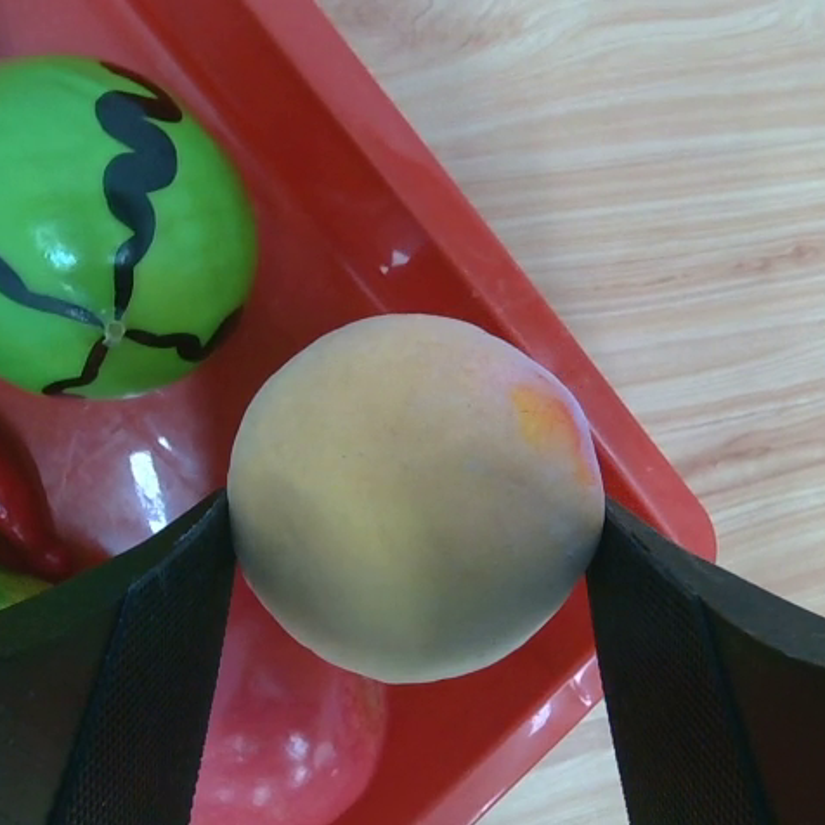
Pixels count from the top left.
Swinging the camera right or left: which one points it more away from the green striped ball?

right

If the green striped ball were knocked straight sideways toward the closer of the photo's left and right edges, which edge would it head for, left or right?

left

